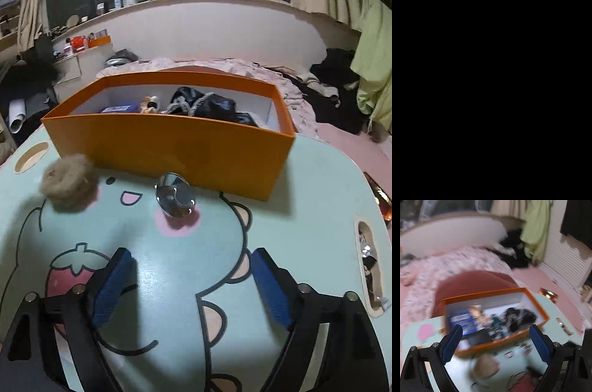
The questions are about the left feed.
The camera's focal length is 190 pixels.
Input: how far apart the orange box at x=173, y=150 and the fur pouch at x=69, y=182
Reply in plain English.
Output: 3.6 inches
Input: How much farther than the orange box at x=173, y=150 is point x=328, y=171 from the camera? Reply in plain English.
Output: It's 1.6 inches farther away.
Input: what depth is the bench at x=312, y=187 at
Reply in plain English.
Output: 6.3 inches from the camera.
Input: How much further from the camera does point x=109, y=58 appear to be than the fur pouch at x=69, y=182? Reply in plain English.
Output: I'd say 34.8 inches.
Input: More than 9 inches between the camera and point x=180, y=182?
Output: No.
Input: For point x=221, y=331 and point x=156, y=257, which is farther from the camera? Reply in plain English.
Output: Farther: point x=156, y=257
